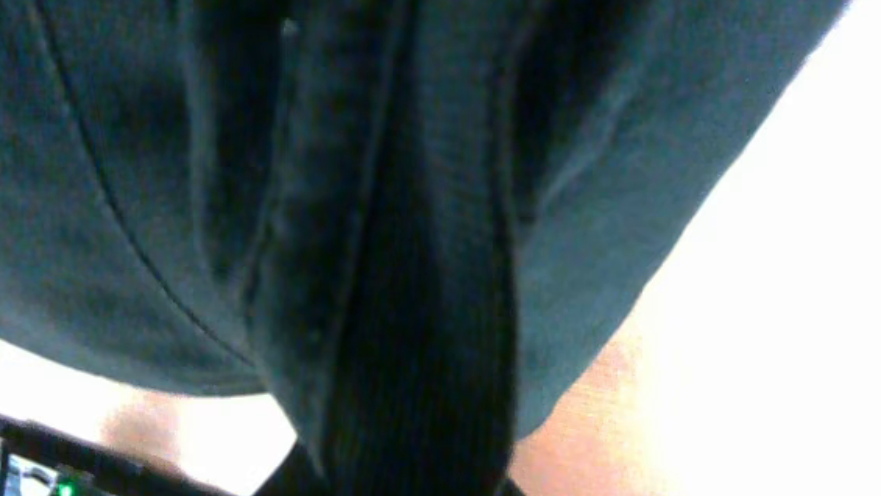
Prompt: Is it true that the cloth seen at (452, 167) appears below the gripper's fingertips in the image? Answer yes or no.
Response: no

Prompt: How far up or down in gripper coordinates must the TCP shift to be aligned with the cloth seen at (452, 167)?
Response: up: 4.5 cm

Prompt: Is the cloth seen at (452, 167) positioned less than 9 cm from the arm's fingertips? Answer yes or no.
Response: yes

